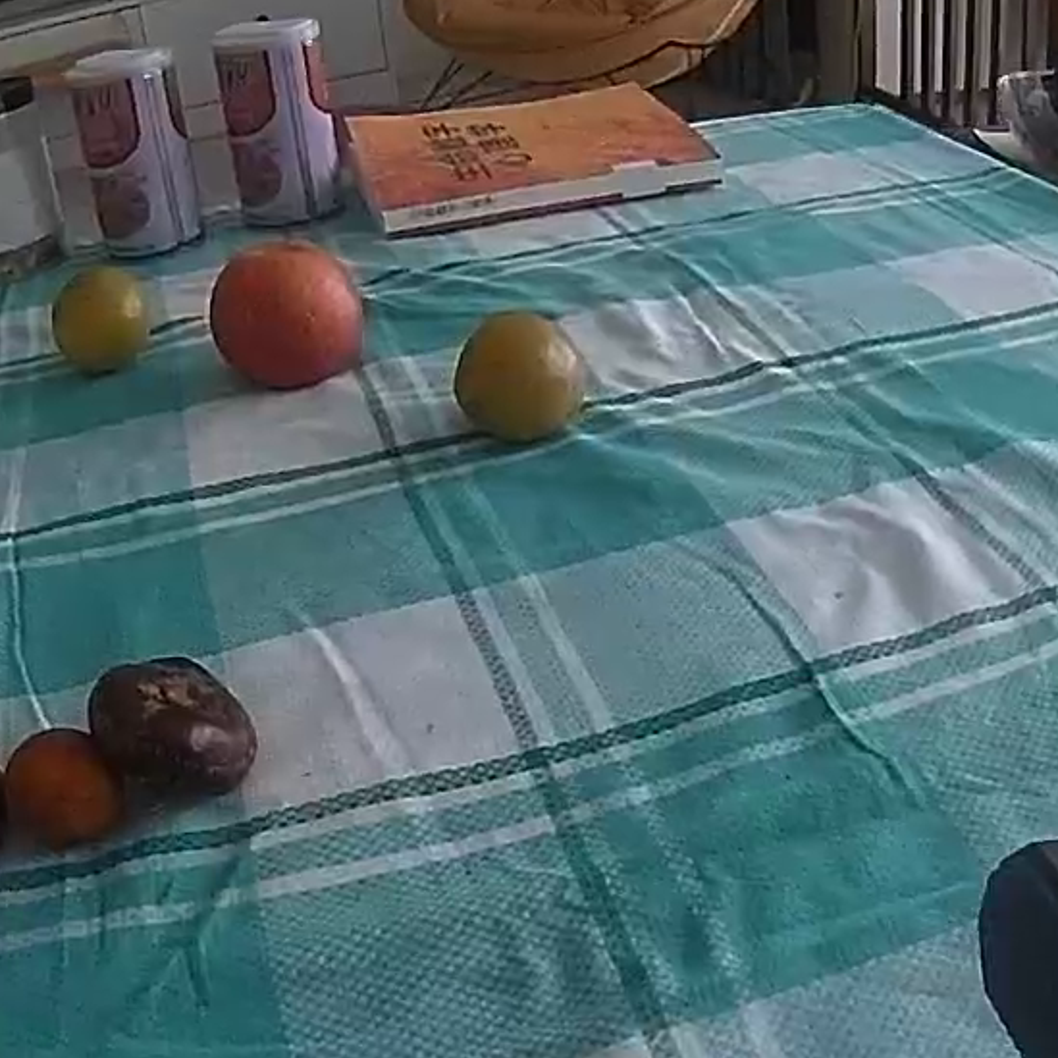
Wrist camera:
The depth of the orange book is 696mm.
The depth of the dark brown fruit near (170, 725) is 293mm.
The depth of the yellow fruit near (513, 376) is 437mm.
